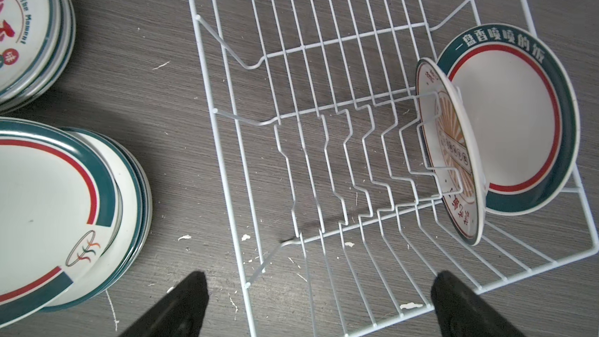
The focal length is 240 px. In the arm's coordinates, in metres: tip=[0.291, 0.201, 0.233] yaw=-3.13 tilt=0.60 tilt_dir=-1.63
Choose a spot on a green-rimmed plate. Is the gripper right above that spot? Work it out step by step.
Green-rimmed plate: at (511, 117)
Going straight down, the gripper lands at: (318, 212)
Offset right in the picture ≈ 0.177 m
Offset up in the picture ≈ 0.094 m
Picture right, in the arm's axes = (cos(yaw), sin(yaw)) = (cos(-3.13), sin(-3.13)) = (-1.000, -0.012)
Picture up, in the arm's axes = (-sin(yaw), cos(yaw)) = (0.012, -1.000)
Move = offset right · picture right + offset up · picture up = 0.177 · (-1.000, -0.012) + 0.094 · (0.012, -1.000) = (-0.176, -0.096) m
Goal = tip + move = (0.291, 0.201) + (-0.176, -0.096) = (0.115, 0.105) m
Length of the move = √((-0.176)² + (-0.096)²) = 0.200 m
Lined up (within 0.02 m)? 0.200 ≥ 0.02, so no
